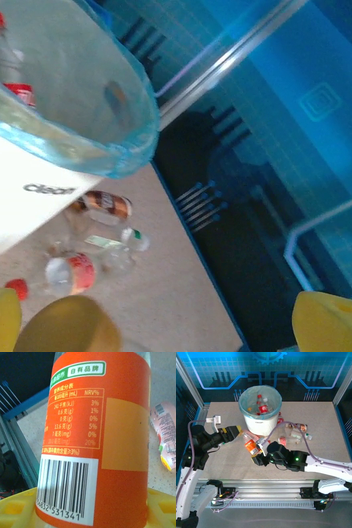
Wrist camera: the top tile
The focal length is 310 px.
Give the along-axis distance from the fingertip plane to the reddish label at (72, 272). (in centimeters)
28.5 centimeters
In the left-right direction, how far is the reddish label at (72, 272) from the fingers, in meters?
Left 0.122 meters
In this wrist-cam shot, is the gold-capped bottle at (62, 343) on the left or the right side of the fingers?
Left
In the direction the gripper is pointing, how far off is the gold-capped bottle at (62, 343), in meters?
0.010 meters
